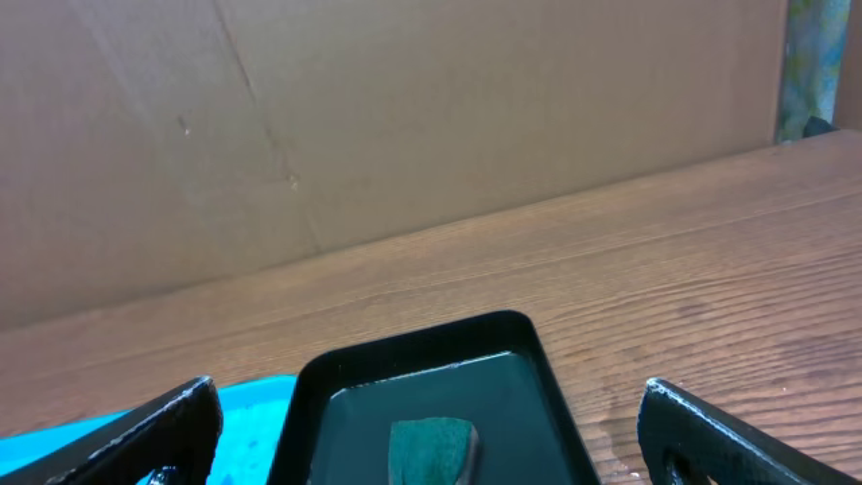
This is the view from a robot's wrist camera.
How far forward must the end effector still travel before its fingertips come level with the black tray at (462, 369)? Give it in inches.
8.2 inches

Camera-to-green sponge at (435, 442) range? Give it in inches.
10.5 inches

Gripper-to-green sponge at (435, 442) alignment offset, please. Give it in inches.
right 0.2 inches and down 5.9 inches

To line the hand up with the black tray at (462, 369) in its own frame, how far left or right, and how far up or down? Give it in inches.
right 1.1 inches and down 6.8 inches

